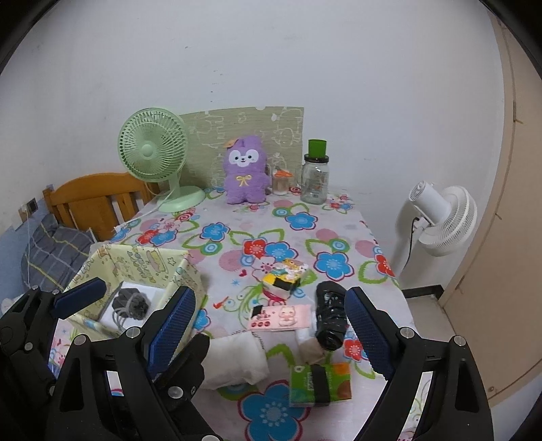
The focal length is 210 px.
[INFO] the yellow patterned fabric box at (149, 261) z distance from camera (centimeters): 30.0
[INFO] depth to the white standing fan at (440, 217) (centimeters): 55.1
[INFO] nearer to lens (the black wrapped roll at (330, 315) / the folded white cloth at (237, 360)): folded white cloth
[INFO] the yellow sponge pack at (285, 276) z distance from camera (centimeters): 34.3
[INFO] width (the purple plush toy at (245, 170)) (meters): 0.126
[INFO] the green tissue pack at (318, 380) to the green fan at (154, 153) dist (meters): 0.581
